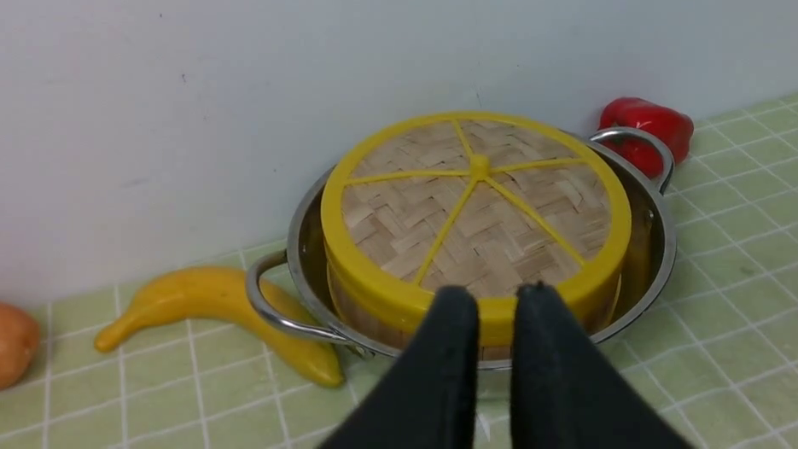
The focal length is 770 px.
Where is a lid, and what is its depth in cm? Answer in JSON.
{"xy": [474, 202], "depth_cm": 52.3}
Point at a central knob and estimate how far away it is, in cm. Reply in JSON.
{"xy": [478, 164], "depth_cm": 55.0}
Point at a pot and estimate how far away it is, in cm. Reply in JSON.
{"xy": [649, 262], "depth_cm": 55.2}
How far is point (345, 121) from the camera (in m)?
0.614
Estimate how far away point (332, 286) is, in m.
0.522
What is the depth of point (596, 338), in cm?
46.8
